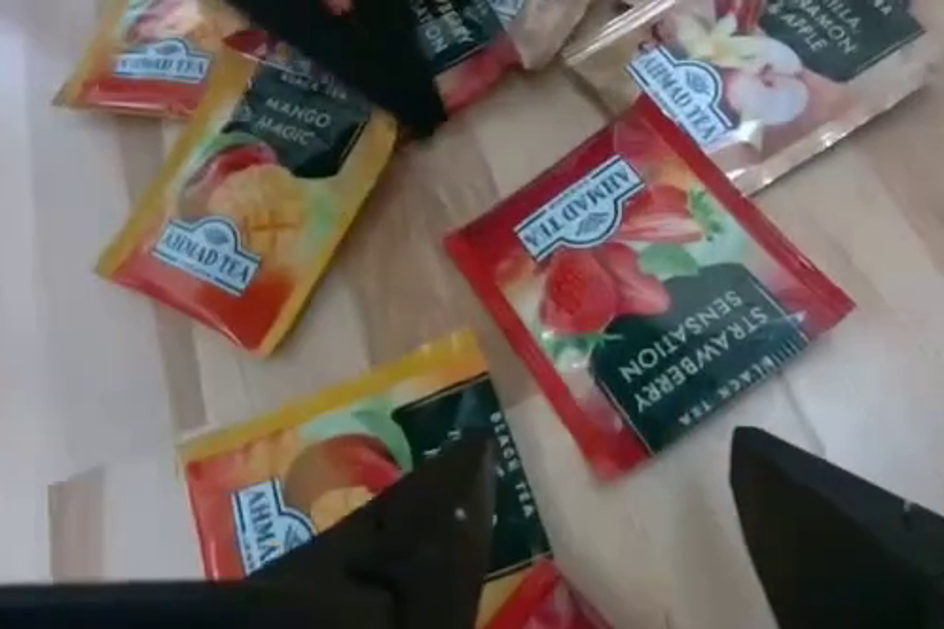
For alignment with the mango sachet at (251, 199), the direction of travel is left.
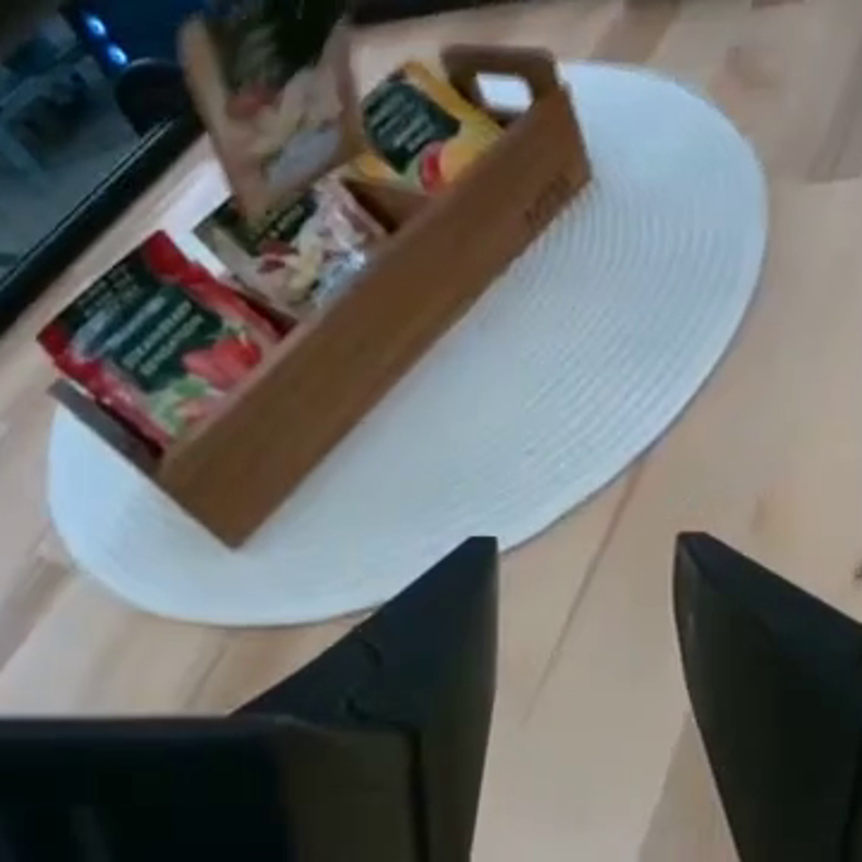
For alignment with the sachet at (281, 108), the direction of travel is left.
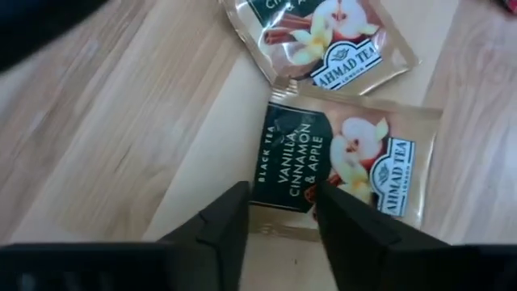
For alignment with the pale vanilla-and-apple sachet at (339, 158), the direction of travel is right.
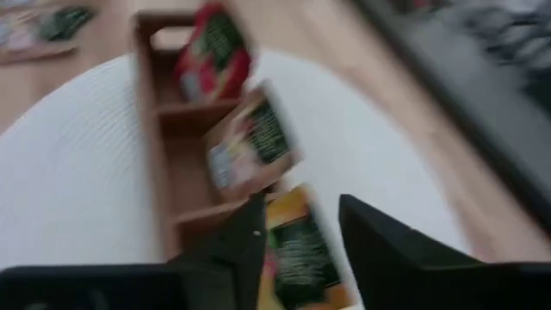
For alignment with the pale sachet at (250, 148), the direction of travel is left.
